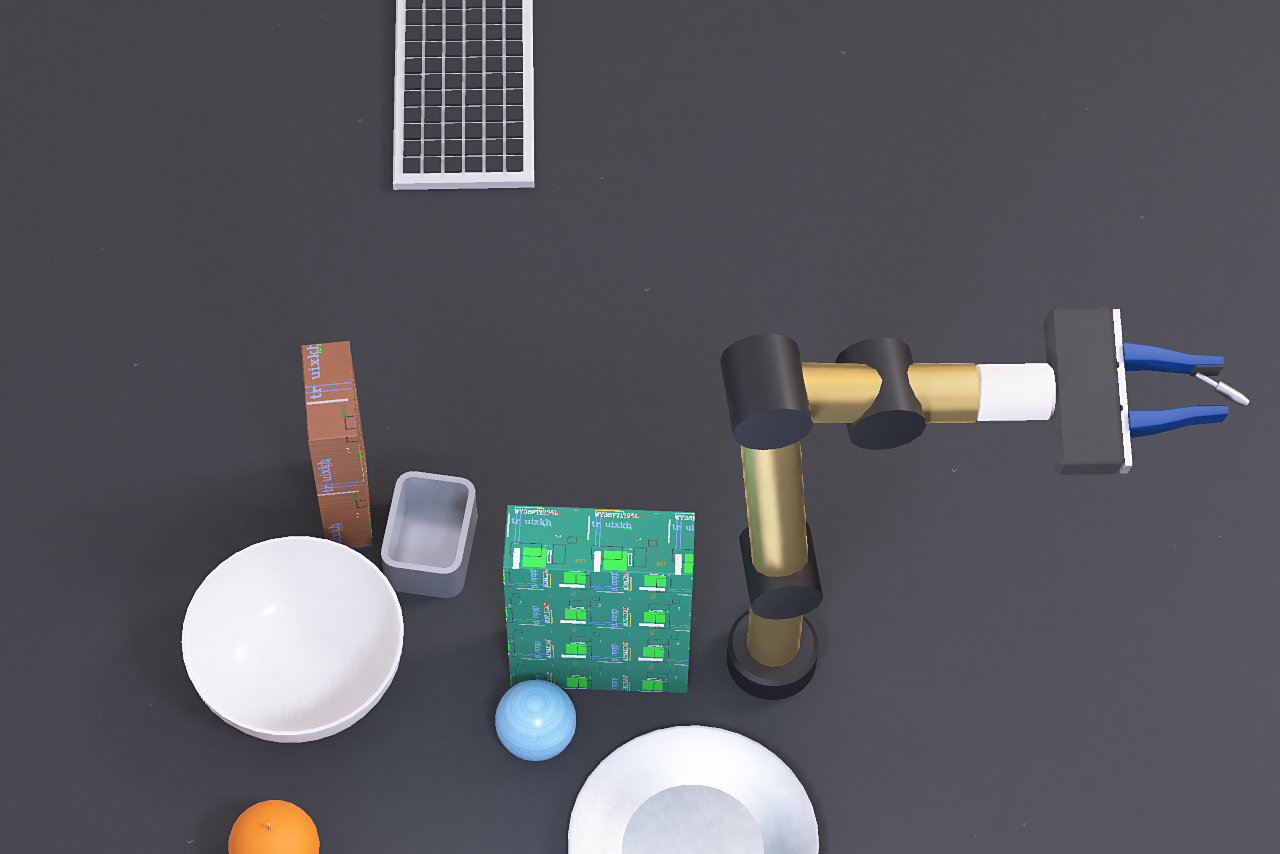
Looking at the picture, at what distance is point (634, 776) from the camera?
2.499m

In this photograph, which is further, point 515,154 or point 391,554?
point 515,154

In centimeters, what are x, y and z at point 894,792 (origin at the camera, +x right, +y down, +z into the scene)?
(21.0, 30.1, 250.7)

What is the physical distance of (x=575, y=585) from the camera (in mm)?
2388

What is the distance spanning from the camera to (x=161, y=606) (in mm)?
2588

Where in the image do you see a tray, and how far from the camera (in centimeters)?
(429, 534), 262.2 centimeters

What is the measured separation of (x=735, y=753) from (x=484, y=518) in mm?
313

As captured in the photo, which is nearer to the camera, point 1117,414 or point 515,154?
point 1117,414

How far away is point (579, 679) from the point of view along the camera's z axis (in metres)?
2.535

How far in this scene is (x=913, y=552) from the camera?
2620 mm

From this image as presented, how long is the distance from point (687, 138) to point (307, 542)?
22.45 inches

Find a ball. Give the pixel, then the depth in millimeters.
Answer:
(535, 720), 2467 millimeters

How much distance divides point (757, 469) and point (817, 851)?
15.09 inches

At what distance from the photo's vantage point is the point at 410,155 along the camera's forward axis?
2.807 metres

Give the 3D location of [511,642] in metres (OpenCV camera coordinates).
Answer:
(-0.105, 0.176, 2.480)

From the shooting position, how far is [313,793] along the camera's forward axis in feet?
8.210

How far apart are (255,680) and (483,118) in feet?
1.970

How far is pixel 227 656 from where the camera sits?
2.548 m

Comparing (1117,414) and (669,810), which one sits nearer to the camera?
(1117,414)
